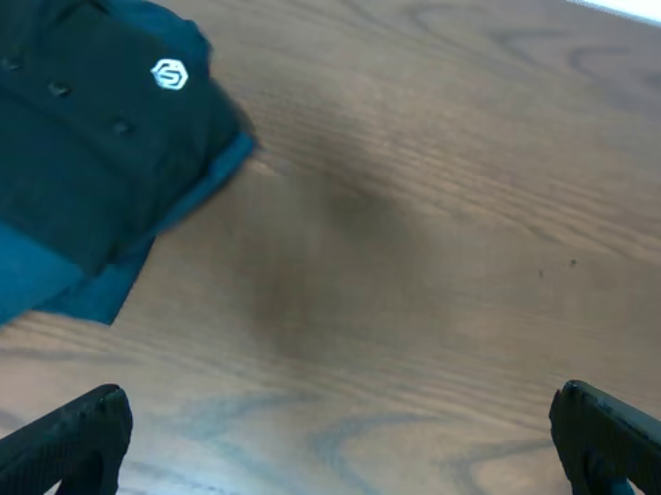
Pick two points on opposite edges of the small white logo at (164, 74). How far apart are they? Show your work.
Physical size: about 2.3 cm
Endpoints: (153, 74), (187, 74)
Apparent size = 187 - 153 = 34 px
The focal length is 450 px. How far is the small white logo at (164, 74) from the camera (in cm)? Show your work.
Depth = focal length * physical size / apparent size = 450 * 2.3 / 34 = 30.4 cm
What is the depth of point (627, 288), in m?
0.434
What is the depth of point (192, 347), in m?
0.352
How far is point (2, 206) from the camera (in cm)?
27.4
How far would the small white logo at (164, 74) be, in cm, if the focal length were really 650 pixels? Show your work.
Depth = focal length * physical size / apparent size = 650 * 2.3 / 34 = 44.0 cm
